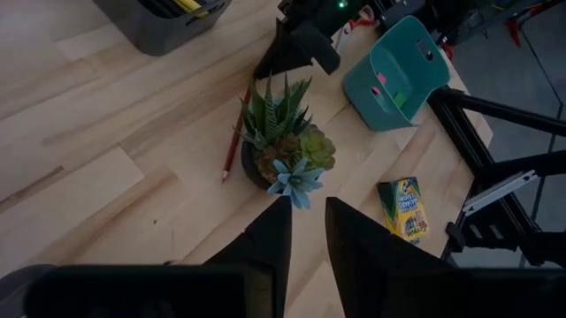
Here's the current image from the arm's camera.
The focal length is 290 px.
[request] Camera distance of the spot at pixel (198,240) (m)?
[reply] 0.318 m.
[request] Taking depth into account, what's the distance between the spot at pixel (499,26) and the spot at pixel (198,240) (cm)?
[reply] 427.1 cm.
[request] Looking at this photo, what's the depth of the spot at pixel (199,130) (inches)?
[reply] 13.6 in.
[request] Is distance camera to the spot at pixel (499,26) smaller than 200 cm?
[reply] No.
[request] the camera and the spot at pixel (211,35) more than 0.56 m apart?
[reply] No.
